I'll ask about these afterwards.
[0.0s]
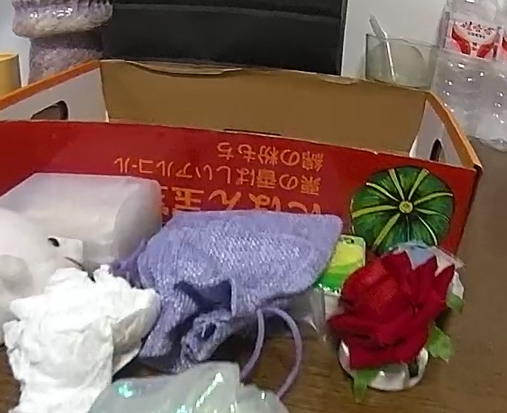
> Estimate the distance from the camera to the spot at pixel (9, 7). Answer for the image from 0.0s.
about 73.2 centimeters
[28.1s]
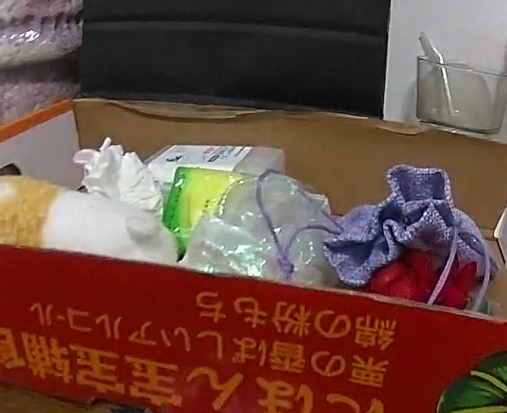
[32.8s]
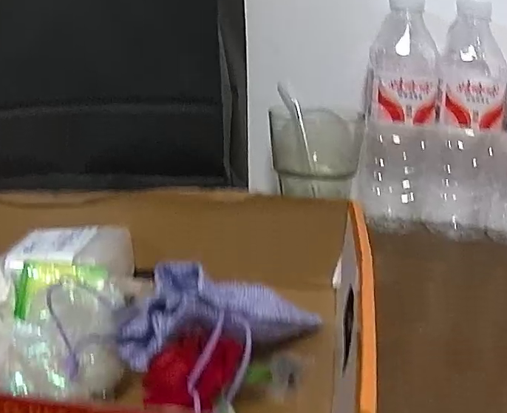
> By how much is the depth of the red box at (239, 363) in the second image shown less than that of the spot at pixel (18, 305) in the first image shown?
4.8 centimeters
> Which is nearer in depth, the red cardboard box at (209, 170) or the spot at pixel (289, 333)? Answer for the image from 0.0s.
the spot at pixel (289, 333)
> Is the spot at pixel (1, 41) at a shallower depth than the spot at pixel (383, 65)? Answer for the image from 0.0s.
no
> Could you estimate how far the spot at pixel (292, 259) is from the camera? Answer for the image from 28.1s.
about 21.8 centimeters
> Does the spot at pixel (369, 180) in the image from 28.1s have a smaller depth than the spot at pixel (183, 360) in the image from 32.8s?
no
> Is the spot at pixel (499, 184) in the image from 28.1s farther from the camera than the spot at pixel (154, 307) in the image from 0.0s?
yes
